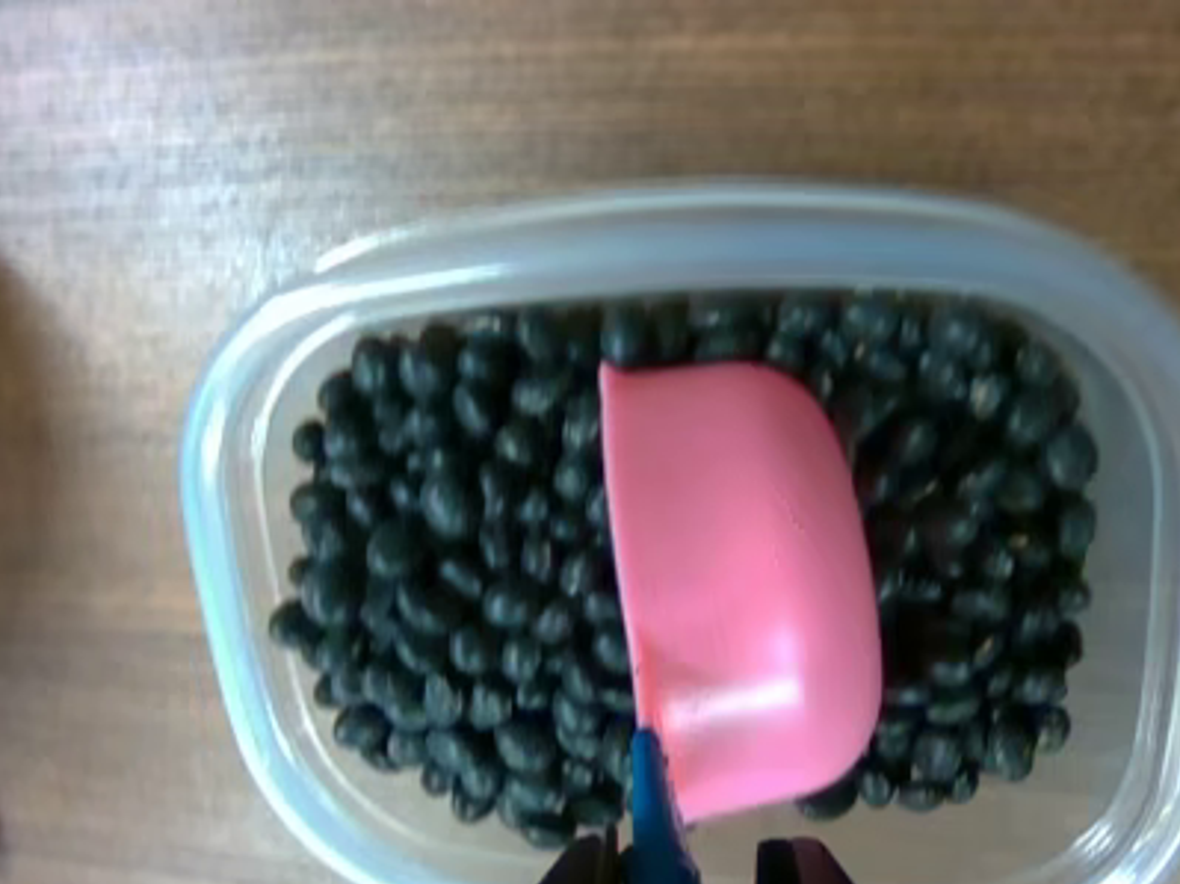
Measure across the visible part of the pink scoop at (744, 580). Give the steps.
Real span: about 3.6 cm
Opposite edges: (623, 598), (866, 563)
Span in the image = sqrt((866 - 623)^2 + (598 - 563)^2) = 246 px
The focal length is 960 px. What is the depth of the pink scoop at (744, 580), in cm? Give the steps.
Distance = focal length * real span / span in the image = 960 * 3.6 / 246 = 14.0 cm
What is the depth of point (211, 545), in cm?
15.8
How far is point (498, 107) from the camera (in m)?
0.20
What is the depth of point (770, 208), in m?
0.13
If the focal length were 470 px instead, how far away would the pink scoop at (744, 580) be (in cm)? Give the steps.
Distance = focal length * real span / span in the image = 470 * 3.6 / 246 = 6.9 cm
